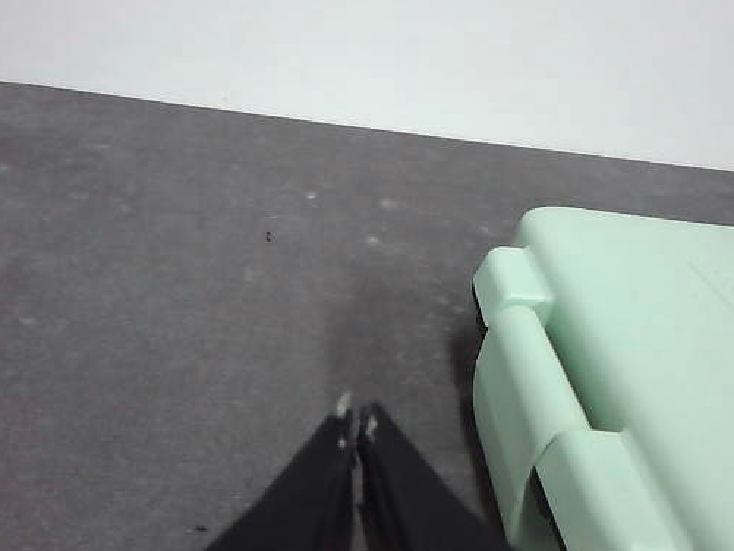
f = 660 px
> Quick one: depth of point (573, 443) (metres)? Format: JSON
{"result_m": 0.21}
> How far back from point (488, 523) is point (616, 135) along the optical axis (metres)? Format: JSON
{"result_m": 0.46}
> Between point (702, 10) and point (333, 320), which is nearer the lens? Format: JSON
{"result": "point (333, 320)"}
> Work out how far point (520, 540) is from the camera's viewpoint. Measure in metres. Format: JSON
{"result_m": 0.24}
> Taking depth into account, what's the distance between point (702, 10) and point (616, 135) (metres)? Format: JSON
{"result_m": 0.14}
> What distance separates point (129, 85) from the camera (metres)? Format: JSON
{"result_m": 0.67}
